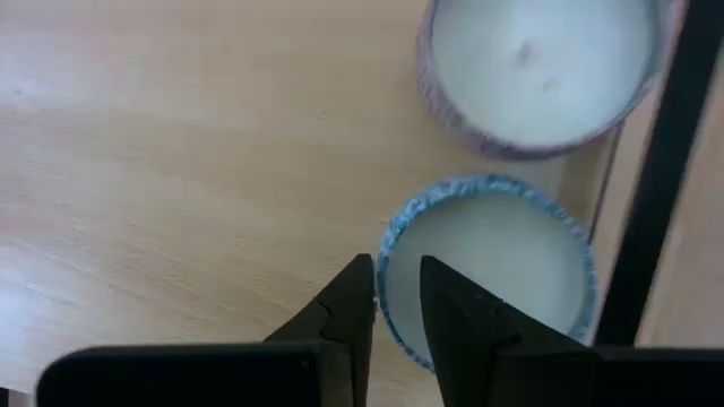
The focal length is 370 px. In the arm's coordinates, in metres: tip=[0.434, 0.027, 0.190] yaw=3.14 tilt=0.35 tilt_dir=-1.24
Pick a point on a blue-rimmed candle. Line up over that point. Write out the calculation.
Blue-rimmed candle: pixel (487, 271)
Going straight down, the gripper lands at: (399, 270)
Offset right in the image: about 0.025 m
Offset up in the image: about 0.000 m
Image right, in the arm's axes = (cos(yaw), sin(yaw)) = (cos(3.14), sin(3.14)) = (-1.000, 0.002)
Image up, in the arm's axes = (-sin(yaw), cos(yaw)) = (-0.002, -1.000)
Move = offset right * image right + offset up * image up = 0.025 * (-1.000, 0.002) + 0.000 * (-0.002, -1.000) = (-0.025, 0.000) m
New position = tip + move = (0.434, 0.027) + (-0.025, 0.000) = (0.409, 0.027) m
Distance to move = sqrt((-0.025)^2 + 0.000^2) = 0.025 m
Lined up to begin with (within 0.02 m)? 0.025 >= 0.02, so no
